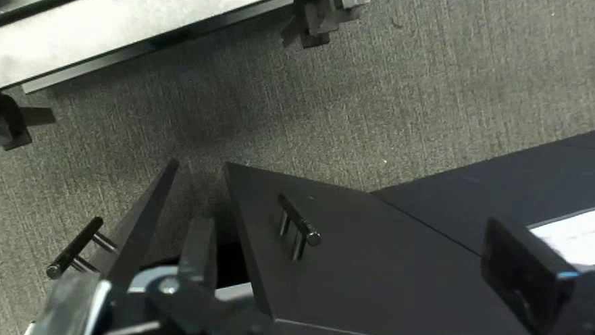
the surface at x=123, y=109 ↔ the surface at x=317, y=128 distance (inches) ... 17.1
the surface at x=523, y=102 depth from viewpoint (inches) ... 43.6
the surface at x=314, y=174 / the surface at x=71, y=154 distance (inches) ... 21.6
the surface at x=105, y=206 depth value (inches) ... 43.4
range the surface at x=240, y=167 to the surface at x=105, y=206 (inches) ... 13.1
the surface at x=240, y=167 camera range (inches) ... 41.4
